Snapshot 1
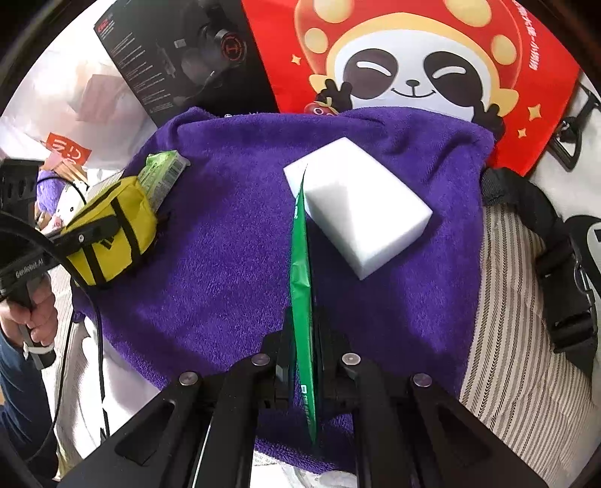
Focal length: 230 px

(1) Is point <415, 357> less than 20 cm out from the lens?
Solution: yes
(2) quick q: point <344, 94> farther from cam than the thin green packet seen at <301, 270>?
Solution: yes
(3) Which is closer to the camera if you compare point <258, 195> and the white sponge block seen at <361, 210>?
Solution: the white sponge block seen at <361, 210>
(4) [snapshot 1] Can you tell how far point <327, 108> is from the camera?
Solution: 15.2 cm
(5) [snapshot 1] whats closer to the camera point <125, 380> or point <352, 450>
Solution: point <352, 450>
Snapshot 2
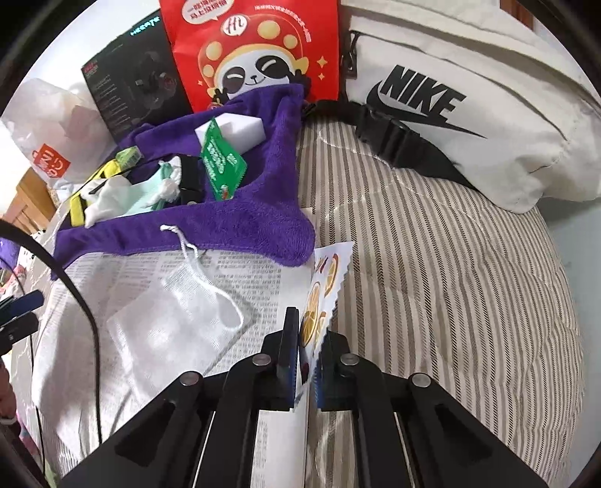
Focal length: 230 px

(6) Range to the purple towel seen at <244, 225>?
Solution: 14.8 cm
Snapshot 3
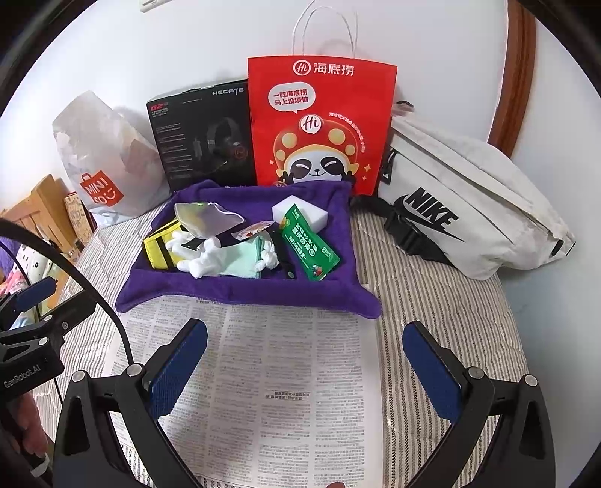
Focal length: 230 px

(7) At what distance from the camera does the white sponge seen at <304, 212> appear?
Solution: 36.8 cm
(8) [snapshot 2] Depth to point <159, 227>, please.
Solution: 16.2 cm
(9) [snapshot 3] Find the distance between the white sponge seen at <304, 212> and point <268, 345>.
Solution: 21.1 cm
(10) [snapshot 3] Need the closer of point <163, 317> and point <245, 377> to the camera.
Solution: point <245, 377>
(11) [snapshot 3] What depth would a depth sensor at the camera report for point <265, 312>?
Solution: 29.0 cm
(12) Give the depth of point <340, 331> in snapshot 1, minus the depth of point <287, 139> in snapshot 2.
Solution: -7.9 cm
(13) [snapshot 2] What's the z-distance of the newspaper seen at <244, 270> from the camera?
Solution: 15.9 cm
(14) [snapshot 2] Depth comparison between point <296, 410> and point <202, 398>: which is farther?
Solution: point <296, 410>
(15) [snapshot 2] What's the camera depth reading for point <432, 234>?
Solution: 16.5 cm
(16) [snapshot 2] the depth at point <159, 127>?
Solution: 27.3 cm
